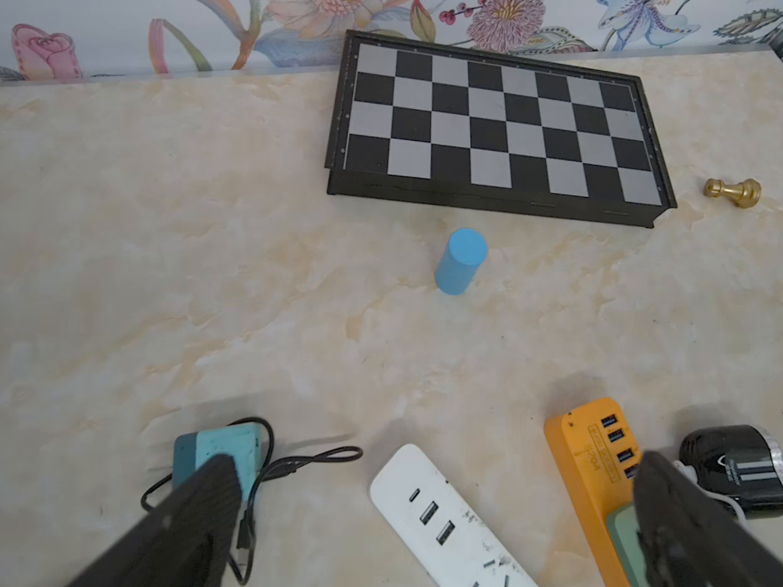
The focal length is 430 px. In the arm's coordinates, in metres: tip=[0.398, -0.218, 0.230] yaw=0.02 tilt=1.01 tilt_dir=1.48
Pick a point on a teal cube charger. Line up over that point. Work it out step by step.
Teal cube charger: pixel (235, 441)
Spot straight below the gripper: (383, 495)
Gap right in the picture: about -0.090 m
Gap up in the picture: about 0.027 m
Picture right, in the arm's axes = (cos(yaw), sin(yaw)) = (cos(0.02), sin(0.02)) = (1.000, 0.020)
Picture up, in the arm's axes = (-sin(yaw), cos(yaw)) = (-0.020, 1.000)
Move = gap right * picture right + gap up * picture up = -0.090 * (1.000, 0.020) + 0.027 * (-0.020, 1.000) = (-0.091, 0.025) m
Goal = tip + move = (0.398, -0.218) + (-0.091, 0.025) = (0.307, -0.193) m
Distance to move = sqrt((-0.091)^2 + 0.025^2) = 0.094 m
Lined up before moving (within 0.02 m)? 0.094 >= 0.02, so no
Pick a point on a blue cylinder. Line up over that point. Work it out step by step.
Blue cylinder: pixel (464, 256)
Spot straight below the gripper: (383, 495)
Gap right in the picture: about 0.047 m
Gap up in the picture: about 0.141 m
Picture right, in the arm's axes = (cos(yaw), sin(yaw)) = (cos(0.02), sin(0.02)) = (1.000, 0.020)
Picture up, in the arm's axes = (-sin(yaw), cos(yaw)) = (-0.020, 1.000)
Move = gap right * picture right + gap up * picture up = 0.047 * (1.000, 0.020) + 0.141 * (-0.020, 1.000) = (0.044, 0.142) m
Goal = tip + move = (0.398, -0.218) + (0.044, 0.142) = (0.442, -0.076) m
Distance to move = sqrt(0.044^2 + 0.142^2) = 0.149 m
Lined up before moving (within 0.02 m)? 0.149 >= 0.02, so no
